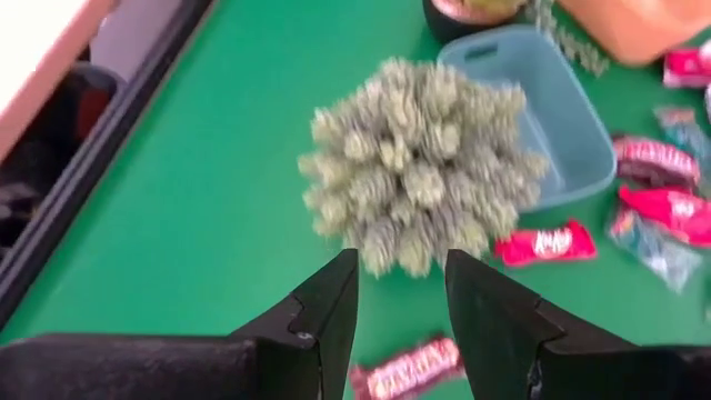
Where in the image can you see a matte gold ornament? The camera can't see the matte gold ornament from here.
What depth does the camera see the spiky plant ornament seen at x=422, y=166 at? 19.5 centimeters
